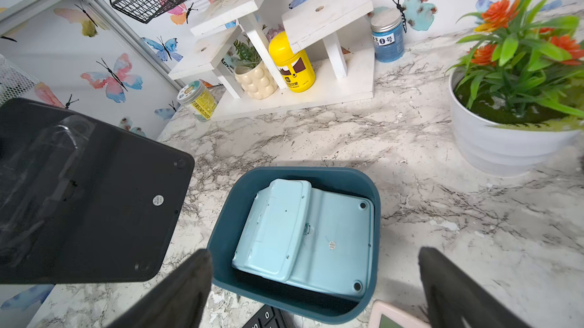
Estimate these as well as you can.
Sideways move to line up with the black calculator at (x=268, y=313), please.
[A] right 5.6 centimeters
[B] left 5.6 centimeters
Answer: B
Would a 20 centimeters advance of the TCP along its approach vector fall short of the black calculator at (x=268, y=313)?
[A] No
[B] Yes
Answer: A
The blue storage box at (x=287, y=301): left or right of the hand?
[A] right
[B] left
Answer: B
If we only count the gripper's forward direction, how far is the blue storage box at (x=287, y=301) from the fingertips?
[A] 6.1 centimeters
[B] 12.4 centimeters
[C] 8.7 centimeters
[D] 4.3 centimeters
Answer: C
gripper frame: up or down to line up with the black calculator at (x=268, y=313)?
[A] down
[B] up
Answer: A
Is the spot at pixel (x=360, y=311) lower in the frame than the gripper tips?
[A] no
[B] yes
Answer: B
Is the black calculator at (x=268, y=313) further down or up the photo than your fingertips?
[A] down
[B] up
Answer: A
